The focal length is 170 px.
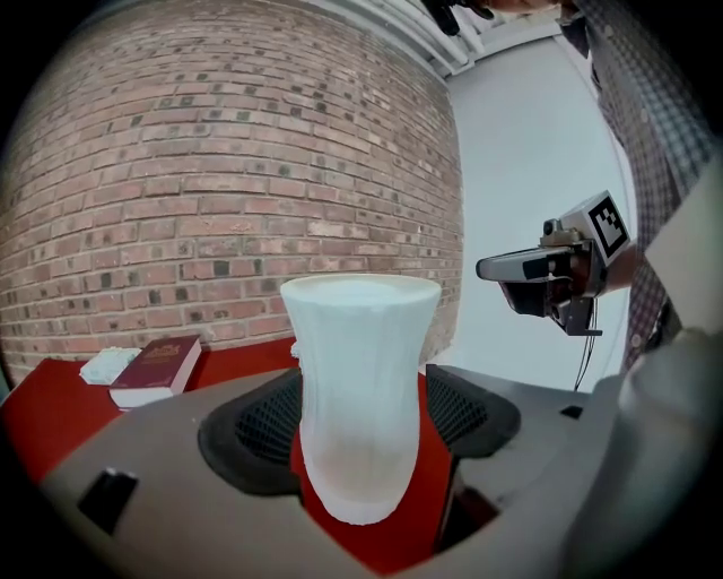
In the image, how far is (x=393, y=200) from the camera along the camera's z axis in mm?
675

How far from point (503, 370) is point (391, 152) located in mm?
1476

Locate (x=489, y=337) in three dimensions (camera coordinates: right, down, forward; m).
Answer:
(0.875, 0.347, 1.002)

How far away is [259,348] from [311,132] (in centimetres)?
69.9

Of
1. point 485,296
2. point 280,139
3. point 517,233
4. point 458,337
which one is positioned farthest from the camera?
point 458,337

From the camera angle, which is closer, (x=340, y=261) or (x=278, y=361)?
(x=278, y=361)

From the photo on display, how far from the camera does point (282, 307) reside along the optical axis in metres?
0.492

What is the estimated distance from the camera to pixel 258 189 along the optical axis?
0.396m

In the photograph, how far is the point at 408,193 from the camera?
0.718 metres

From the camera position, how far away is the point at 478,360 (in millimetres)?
1071

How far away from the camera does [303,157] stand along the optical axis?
446 millimetres

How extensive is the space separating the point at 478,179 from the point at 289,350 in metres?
1.434

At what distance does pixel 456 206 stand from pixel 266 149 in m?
1.093

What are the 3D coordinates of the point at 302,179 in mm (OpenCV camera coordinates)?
(-189, -335, 459)

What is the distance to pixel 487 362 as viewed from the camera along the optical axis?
1016 millimetres

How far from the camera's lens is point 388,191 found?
651mm

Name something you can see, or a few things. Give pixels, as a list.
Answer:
- vase (359, 396)

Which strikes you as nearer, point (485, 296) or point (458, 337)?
point (485, 296)
